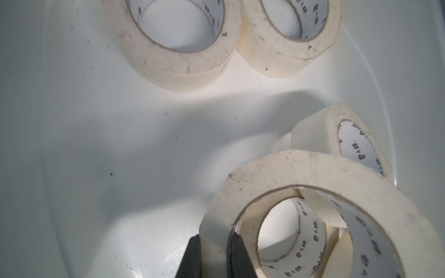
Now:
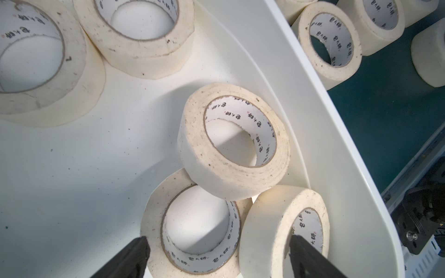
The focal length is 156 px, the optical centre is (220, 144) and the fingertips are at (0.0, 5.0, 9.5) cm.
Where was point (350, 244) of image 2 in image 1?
out of view
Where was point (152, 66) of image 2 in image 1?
[282, 65]
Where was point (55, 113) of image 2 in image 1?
[191, 82]
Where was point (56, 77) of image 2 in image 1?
[210, 48]
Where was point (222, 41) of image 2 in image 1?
[346, 62]
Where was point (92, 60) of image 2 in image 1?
[237, 41]
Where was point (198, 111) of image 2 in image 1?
[334, 129]
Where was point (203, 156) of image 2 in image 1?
[343, 172]
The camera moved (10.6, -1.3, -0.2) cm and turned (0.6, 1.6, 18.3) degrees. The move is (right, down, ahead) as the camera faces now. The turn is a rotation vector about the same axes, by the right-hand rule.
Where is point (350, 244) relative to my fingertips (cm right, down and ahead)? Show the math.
In image 1: out of view, so can't triangulate
Estimated depth ≈ 17.8 cm
Right of the camera ≈ 14.9 cm
Down from the camera ≈ 10.7 cm
From the fingertips = (right, down, depth) - fingertips = (14.9, 10.7, 17.8) - (0.0, 5.0, 9.5) = (14.9, 5.7, 8.3) cm
Between the fingers? no
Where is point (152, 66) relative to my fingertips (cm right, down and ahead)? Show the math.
In image 1: (282, 65)
Lens distortion: small
Without the rotation = (282, 65) rotated by (-0.6, -1.6, -18.3) degrees = (250, 53)
Parallax in x = 250 - 152 = 98 px
Pixels from centre = 250 - 220 = 30 px
Depth = (focal length · move right - pixels from centre · move ahead) / parallax = (156 · 10.6 - 30 · (-0.2)) / 98 = (1653.6 - (-6)) / 98 = 1659.6 / 98 = 16.9 cm
Right of the camera ≈ -7.4 cm
Down from the camera ≈ -8.0 cm
From the fingertips = (right, down, depth) - fingertips = (-7.4, -8.0, 16.9) - (0.0, 5.0, 9.5) = (-7.4, -13.0, 7.4) cm
Between the fingers? no
